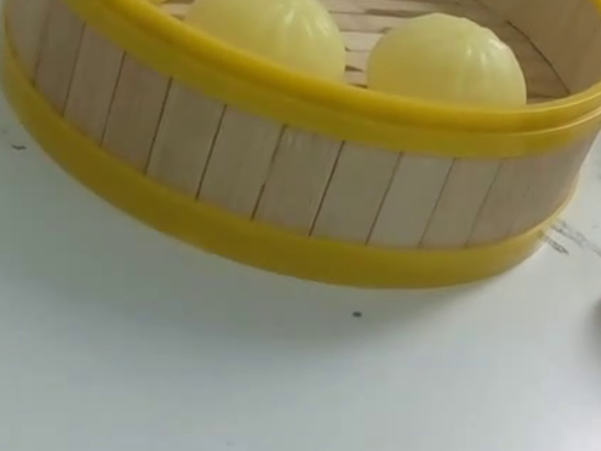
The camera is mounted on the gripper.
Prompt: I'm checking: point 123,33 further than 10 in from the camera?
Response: yes

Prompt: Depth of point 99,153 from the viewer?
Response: 15.9 in

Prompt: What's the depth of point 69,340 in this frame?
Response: 13.8 in

